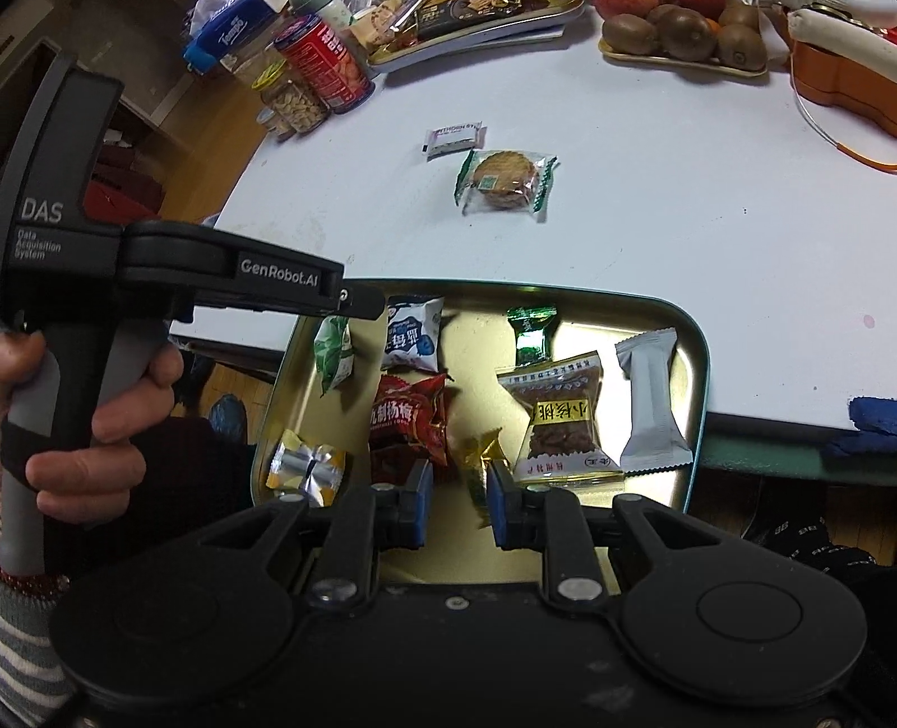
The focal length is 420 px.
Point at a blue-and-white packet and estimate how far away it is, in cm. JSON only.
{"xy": [411, 336], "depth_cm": 28.9}
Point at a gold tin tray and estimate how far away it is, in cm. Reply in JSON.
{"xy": [693, 336], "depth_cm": 20.7}
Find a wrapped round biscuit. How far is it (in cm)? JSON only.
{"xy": [505, 181], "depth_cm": 31.0}
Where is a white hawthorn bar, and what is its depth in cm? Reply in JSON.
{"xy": [452, 139], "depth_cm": 37.1}
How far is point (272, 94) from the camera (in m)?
0.46
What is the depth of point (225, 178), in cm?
142.3
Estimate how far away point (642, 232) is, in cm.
27.2
